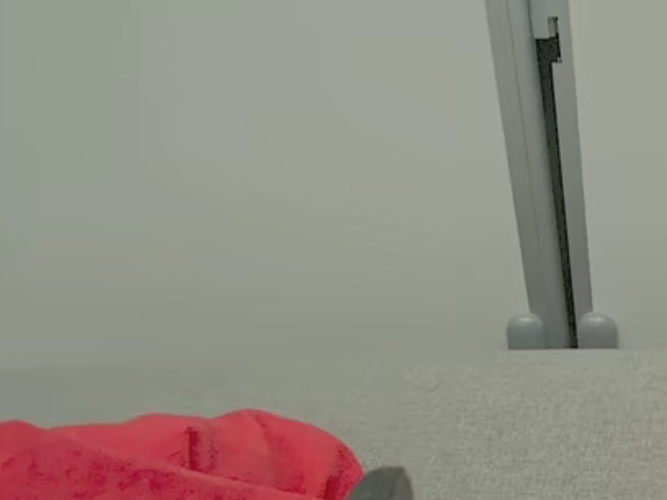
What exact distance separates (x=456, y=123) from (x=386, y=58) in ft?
0.266

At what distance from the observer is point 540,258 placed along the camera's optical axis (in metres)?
0.766

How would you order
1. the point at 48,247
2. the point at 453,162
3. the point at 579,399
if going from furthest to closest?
the point at 48,247 > the point at 453,162 > the point at 579,399

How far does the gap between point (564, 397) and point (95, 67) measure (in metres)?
0.651

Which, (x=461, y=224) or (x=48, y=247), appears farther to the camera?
(x=48, y=247)

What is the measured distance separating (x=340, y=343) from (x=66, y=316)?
338 millimetres

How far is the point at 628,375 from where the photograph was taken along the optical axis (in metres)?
0.402

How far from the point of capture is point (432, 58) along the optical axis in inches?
29.56

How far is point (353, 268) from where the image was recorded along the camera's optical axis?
85.4 cm

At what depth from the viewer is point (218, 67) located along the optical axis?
2.765ft

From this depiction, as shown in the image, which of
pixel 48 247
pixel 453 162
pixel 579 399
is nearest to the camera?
pixel 579 399

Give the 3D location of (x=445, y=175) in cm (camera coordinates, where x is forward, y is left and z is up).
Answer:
(77.9, -10.3, 7.1)

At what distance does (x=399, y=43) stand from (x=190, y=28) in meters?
0.201

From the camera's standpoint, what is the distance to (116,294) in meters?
0.990

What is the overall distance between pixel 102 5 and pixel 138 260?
24.9cm

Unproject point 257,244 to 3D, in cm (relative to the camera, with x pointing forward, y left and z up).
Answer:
(88.9, 7.4, 0.4)

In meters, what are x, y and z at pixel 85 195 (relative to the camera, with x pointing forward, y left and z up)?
(0.961, 0.248, 0.050)

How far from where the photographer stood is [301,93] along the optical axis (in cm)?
81.5

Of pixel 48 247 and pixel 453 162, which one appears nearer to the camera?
pixel 453 162

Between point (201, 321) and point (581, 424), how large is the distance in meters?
0.646

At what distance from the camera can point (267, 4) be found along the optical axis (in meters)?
0.803

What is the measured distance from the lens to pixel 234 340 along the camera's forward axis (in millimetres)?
925
